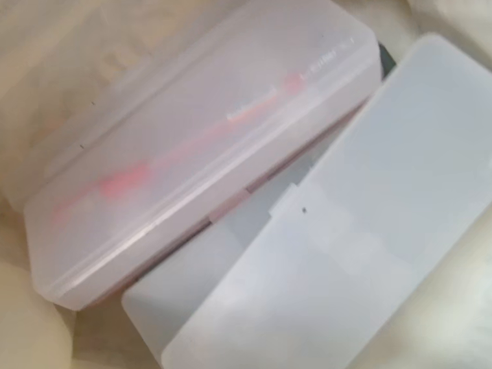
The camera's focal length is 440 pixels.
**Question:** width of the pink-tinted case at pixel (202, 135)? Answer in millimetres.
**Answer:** 89

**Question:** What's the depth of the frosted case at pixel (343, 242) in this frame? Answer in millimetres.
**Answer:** 203

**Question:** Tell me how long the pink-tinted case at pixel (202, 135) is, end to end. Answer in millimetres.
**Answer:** 194

